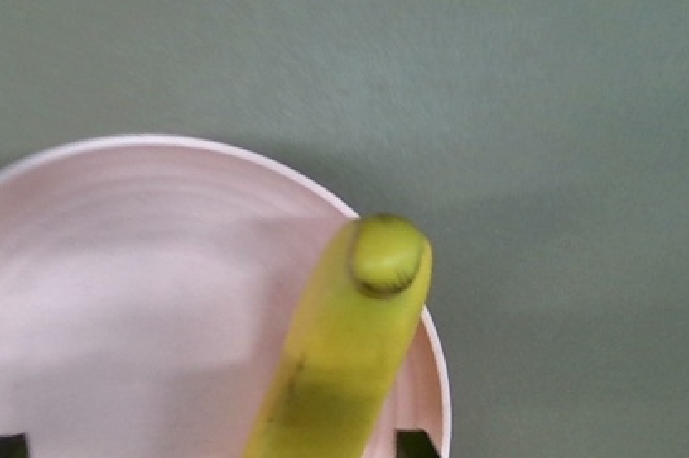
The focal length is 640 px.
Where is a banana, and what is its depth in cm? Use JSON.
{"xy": [355, 323], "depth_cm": 17.0}
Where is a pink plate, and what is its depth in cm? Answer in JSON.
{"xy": [96, 301], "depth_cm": 22.7}
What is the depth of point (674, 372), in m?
0.241
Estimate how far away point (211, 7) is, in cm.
22.4
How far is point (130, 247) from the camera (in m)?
0.225
